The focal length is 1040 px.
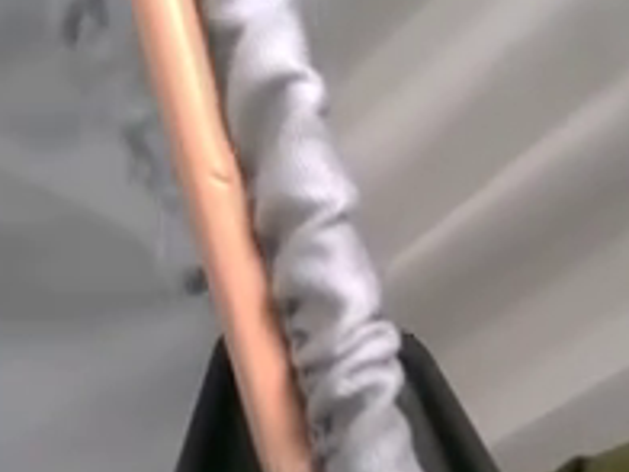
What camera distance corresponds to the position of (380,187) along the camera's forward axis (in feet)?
4.573

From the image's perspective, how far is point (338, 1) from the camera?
55.79 inches

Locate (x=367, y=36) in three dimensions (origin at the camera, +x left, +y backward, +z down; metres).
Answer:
(-0.067, -1.413, -0.257)

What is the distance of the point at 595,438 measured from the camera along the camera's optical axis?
3.835ft

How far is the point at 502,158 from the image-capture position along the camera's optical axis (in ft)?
4.156

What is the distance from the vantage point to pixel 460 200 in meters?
1.309

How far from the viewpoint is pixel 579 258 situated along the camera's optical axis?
1197 millimetres

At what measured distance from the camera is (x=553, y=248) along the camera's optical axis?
1.218 m

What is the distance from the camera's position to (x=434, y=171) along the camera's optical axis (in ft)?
4.384

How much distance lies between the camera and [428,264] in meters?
1.327
